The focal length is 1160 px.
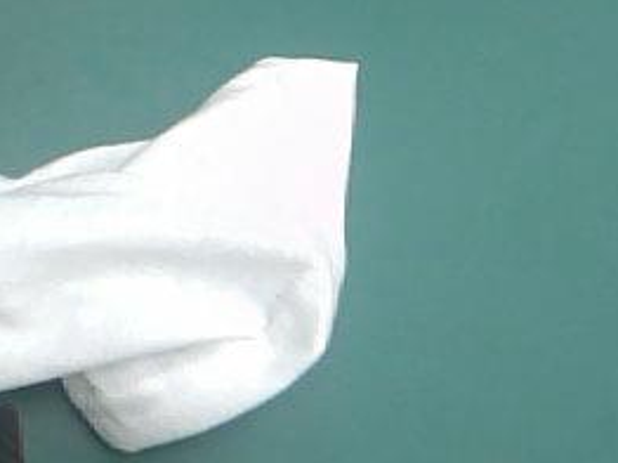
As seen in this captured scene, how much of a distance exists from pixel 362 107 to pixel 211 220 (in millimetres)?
74

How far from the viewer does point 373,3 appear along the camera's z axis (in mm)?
386

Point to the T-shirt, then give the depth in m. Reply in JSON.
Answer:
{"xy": [50, 287], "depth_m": 0.317}

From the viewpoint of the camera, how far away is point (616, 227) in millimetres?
387

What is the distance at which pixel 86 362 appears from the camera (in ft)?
1.056

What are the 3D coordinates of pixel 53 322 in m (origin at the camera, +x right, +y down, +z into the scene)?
(-0.069, 0.024, 0.318)

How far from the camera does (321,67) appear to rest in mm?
372

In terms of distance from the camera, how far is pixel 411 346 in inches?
14.36

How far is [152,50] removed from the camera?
367 millimetres

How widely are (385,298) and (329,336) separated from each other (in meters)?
0.022

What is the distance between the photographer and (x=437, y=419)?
362 millimetres

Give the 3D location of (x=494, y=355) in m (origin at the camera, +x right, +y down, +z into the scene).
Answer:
(0.059, 0.039, 0.369)

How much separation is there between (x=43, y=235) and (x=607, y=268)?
18.3 cm

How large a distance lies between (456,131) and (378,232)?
1.75 inches

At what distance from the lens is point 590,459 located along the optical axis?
369mm
